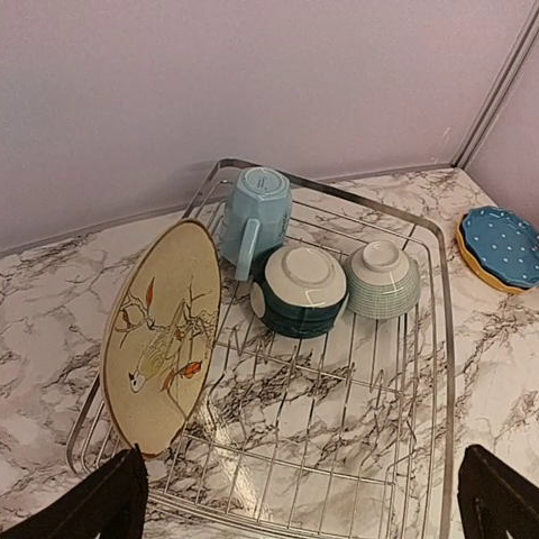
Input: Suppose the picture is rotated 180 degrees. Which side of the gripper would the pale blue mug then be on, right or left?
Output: Right.
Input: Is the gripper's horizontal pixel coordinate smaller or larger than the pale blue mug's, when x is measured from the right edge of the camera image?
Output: Smaller.
